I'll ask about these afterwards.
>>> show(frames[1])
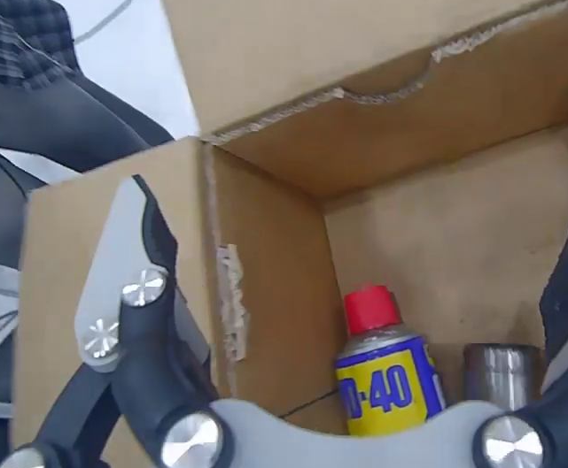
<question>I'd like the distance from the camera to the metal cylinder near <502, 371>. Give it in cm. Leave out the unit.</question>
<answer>25</answer>
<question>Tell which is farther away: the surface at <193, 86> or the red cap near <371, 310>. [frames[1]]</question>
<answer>red cap near <371, 310></answer>
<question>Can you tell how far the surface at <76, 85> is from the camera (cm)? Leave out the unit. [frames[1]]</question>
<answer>73</answer>
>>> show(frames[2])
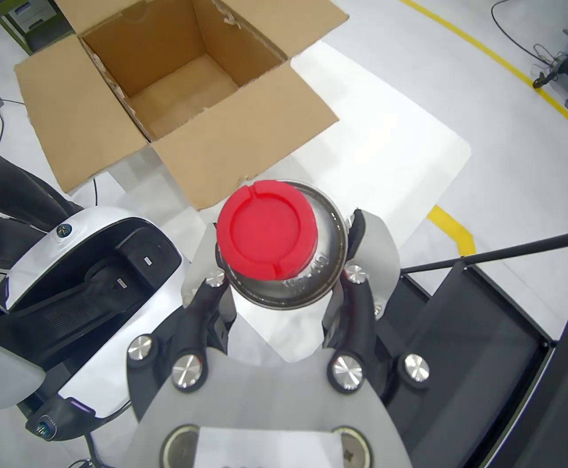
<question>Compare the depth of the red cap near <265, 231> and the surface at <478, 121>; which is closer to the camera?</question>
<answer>red cap near <265, 231></answer>
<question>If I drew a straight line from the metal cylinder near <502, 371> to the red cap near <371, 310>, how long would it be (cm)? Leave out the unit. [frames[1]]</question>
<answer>9</answer>
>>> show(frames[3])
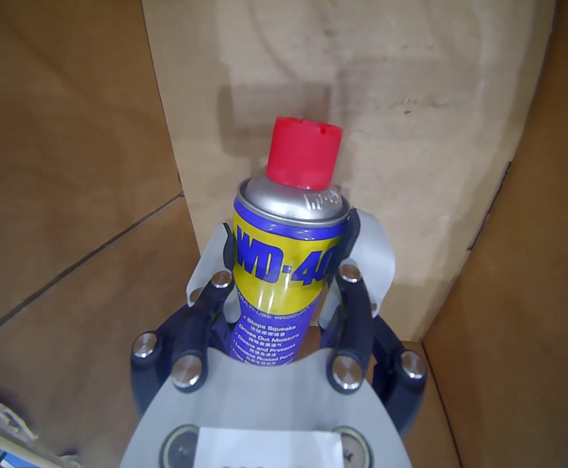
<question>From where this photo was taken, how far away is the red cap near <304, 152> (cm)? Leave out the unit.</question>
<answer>8</answer>
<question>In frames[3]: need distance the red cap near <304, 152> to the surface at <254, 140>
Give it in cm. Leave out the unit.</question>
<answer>6</answer>
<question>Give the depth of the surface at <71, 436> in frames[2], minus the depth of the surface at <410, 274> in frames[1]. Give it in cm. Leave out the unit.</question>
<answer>18</answer>
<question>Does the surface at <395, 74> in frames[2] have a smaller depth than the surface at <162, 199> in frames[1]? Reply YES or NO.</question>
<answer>NO</answer>
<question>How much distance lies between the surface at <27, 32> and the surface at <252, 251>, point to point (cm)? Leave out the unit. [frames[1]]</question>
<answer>64</answer>
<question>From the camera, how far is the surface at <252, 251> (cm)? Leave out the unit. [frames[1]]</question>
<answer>25</answer>
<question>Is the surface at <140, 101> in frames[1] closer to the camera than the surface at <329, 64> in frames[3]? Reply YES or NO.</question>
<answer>NO</answer>
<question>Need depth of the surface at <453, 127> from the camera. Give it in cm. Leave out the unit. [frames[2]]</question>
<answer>123</answer>
